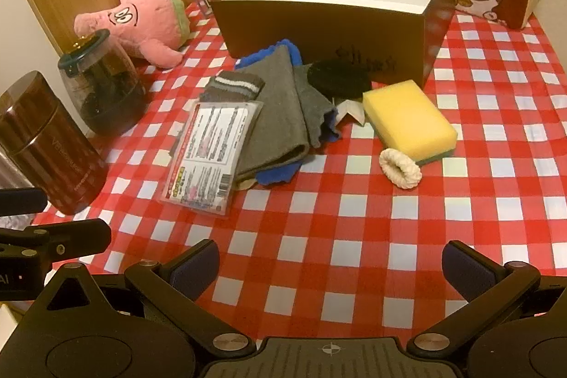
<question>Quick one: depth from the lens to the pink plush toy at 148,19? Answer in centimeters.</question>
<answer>52.4</answer>
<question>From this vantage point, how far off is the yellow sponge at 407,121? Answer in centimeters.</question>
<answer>37.0</answer>
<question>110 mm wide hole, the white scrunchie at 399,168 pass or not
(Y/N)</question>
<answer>Y</answer>
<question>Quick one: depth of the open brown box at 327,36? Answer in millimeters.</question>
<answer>439</answer>
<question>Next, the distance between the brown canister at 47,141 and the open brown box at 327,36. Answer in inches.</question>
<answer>15.7</answer>
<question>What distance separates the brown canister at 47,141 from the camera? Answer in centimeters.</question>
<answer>32.7</answer>
